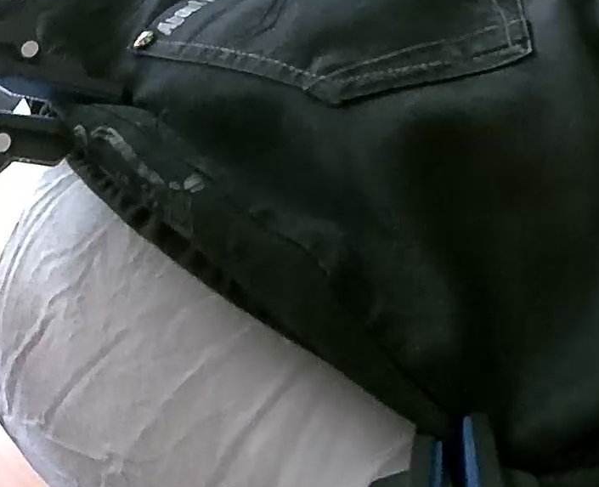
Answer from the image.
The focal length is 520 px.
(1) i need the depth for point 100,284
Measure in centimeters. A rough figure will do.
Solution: approx. 19 centimeters
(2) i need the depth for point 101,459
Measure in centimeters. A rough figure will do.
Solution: approx. 16 centimeters
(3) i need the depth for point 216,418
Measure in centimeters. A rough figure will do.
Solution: approx. 15 centimeters
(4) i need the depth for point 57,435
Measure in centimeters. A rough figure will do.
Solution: approx. 17 centimeters
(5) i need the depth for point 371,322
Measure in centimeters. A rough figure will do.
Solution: approx. 13 centimeters
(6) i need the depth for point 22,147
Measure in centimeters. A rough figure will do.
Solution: approx. 14 centimeters
